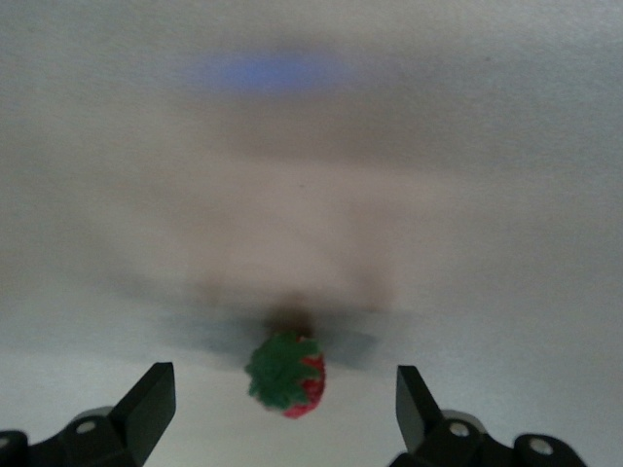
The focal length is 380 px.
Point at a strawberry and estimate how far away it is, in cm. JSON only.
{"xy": [286, 367], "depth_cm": 14.5}
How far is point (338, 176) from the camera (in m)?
0.124
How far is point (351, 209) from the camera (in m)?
0.130
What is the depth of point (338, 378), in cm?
17.5
